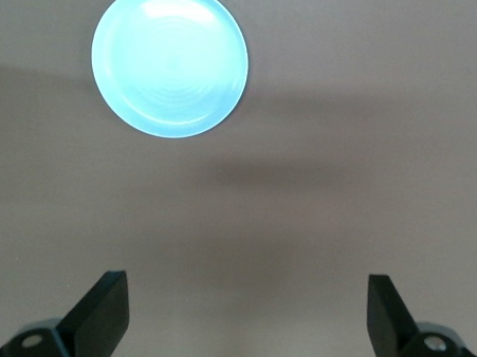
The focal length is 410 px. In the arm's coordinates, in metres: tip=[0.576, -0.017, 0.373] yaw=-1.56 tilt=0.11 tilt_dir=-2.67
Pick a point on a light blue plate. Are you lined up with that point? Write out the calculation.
Light blue plate: pixel (168, 47)
Going straight down, the gripper lands at: (253, 120)
Error right in the picture: about -0.102 m
Error up in the picture: about 0.095 m
Picture right, in the arm's axes = (cos(yaw), sin(yaw)) = (cos(-1.56), sin(-1.56)) = (0.011, -1.000)
Picture up, in the arm's axes = (-sin(yaw), cos(yaw)) = (1.000, 0.011)
Move = error right * picture right + error up * picture up = -0.102 * (0.011, -1.000) + 0.095 * (1.000, 0.011) = (0.094, 0.103) m
Target = tip + move = (0.576, -0.017) + (0.094, 0.103) = (0.670, 0.086) m
Distance to move = sqrt(0.094^2 + 0.103^2) = 0.139 m
Lined up (within 0.02 m)? 0.139 >= 0.02, so no
